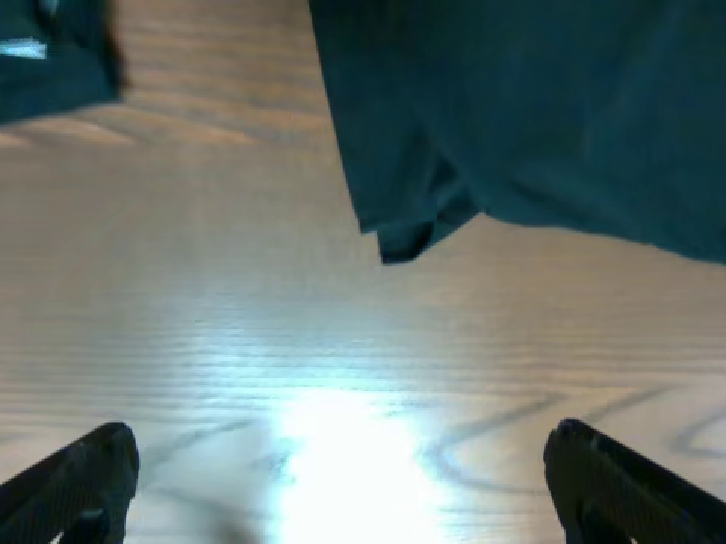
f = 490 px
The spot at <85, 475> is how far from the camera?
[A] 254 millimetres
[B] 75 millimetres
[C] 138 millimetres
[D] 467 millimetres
B
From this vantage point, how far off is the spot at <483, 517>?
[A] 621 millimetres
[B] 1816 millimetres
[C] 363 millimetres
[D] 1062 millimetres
C
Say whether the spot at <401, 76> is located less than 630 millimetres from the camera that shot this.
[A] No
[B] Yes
B
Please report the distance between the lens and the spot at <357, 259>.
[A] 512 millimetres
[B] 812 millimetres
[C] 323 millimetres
C
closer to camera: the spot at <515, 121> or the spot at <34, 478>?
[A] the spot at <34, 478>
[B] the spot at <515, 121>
A
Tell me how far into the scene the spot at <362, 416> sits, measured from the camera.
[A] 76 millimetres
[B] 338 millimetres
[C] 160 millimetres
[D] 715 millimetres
B
